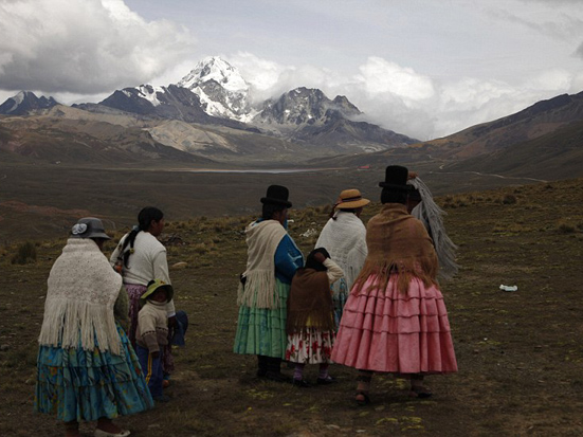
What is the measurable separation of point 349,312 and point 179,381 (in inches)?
102

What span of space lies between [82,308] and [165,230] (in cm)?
2403

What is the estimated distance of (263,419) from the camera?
20.3 feet

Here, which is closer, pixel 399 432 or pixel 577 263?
pixel 399 432

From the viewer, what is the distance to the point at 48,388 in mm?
5490

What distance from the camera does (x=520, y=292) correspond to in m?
12.8

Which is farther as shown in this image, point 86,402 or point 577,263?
point 577,263

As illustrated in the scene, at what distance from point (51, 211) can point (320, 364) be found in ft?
222

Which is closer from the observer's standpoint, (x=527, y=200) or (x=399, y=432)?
(x=399, y=432)

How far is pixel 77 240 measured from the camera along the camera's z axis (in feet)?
18.2

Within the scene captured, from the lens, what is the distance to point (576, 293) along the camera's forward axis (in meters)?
12.1

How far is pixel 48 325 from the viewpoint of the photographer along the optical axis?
5.45m

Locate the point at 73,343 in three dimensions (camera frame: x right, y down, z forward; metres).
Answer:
(-1.79, 1.03, 5.40)

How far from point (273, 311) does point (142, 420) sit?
1791mm

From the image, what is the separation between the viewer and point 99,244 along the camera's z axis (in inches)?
225

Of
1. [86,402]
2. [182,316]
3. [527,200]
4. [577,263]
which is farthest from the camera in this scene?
[527,200]

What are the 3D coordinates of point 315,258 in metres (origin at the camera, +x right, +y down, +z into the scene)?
(0.26, 0.43, 7.09)

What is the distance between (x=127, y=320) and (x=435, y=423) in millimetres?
2843

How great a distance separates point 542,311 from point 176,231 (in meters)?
20.0

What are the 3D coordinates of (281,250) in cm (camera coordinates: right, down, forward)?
(-11, 35, 726)

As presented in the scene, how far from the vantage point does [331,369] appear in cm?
814

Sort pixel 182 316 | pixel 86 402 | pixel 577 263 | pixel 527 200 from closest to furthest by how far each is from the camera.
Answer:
pixel 86 402 < pixel 182 316 < pixel 577 263 < pixel 527 200

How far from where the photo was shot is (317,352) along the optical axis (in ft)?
23.4
